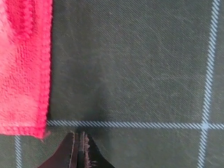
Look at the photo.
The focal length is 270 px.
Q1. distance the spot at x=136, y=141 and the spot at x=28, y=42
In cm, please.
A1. About 7.9 cm

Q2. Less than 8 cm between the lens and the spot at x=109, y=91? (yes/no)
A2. No

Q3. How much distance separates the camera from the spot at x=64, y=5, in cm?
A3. About 14.3 cm

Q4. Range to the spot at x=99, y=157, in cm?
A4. About 10.6 cm

